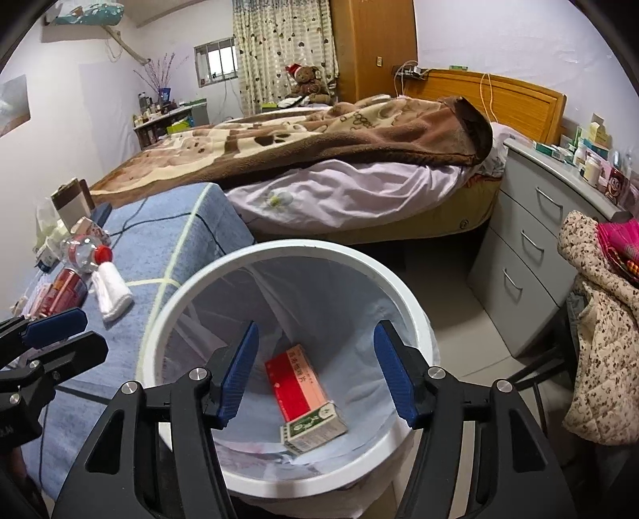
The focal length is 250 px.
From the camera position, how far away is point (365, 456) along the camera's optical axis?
4.26 inches

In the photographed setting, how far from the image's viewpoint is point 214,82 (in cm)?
195.9

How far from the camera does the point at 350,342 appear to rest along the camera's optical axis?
26.9 cm

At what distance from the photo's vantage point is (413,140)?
634 millimetres

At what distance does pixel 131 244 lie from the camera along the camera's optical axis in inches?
12.28

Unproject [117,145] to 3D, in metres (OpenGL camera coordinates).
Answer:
(-1.793, 1.096, -1.507)

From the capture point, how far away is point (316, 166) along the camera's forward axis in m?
0.57

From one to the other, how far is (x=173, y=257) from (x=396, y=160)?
0.56 metres

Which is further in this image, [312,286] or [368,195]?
[368,195]

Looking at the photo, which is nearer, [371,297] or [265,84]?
[371,297]

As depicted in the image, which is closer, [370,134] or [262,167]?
[262,167]

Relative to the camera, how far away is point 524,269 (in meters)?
0.51

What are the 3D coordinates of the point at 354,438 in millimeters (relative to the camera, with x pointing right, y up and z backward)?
(38, -161, -185)

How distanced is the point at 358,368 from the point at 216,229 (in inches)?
12.63

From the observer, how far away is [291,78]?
2.01 meters

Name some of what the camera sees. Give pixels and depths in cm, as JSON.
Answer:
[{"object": "green-and-beige box", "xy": [315, 429], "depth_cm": 21.3}, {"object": "red box", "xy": [295, 383], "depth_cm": 28.3}, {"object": "white bin", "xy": [287, 252], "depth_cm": 26.2}]

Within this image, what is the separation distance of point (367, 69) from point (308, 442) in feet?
7.01

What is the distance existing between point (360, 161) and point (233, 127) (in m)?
0.96
